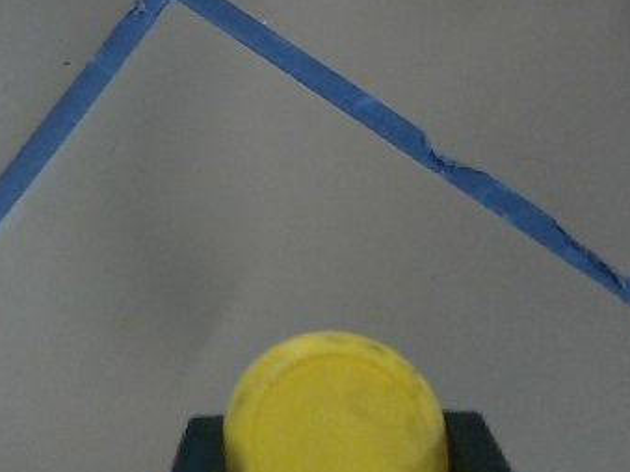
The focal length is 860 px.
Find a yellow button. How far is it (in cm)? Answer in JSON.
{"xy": [335, 426], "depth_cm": 13.9}
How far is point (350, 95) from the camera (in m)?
0.297
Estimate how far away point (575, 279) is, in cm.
28.6
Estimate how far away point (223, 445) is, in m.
0.144
